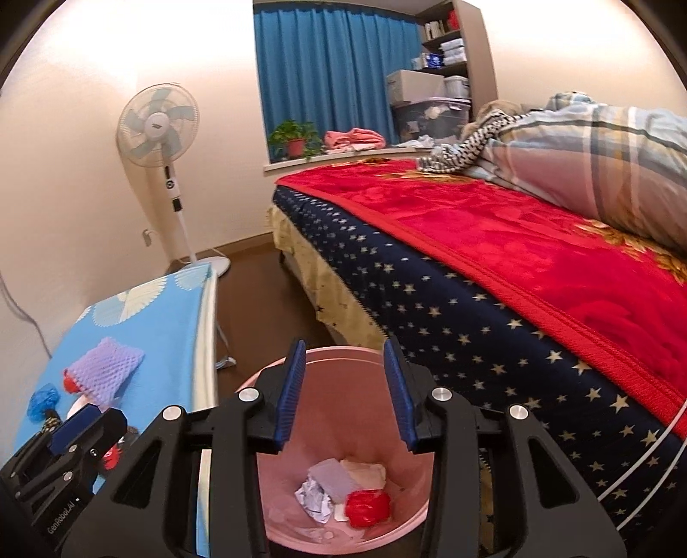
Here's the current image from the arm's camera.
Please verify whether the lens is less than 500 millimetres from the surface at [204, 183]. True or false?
False
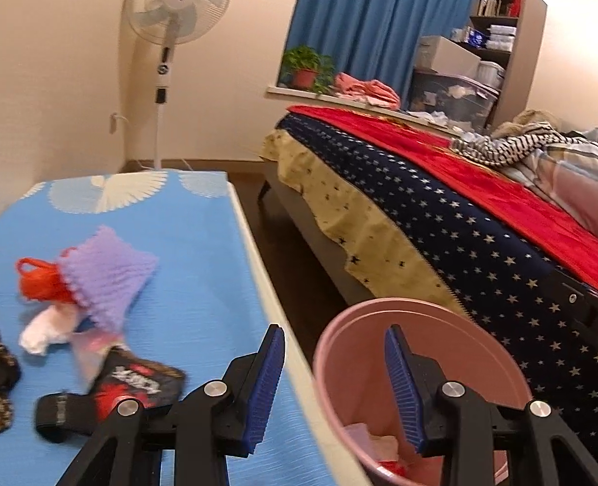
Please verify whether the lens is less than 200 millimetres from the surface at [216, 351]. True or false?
False
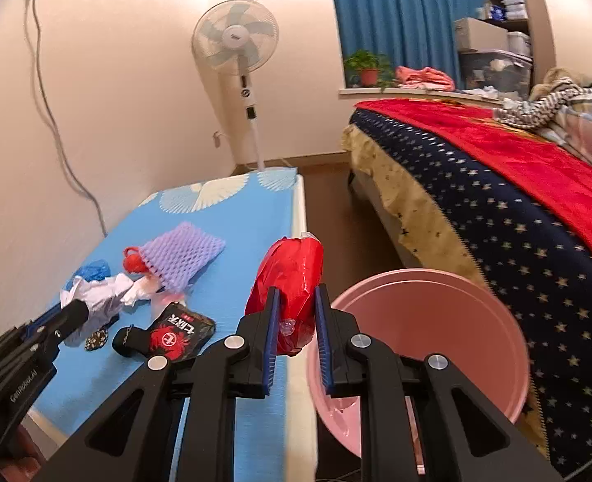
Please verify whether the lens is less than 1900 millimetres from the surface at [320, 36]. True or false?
True
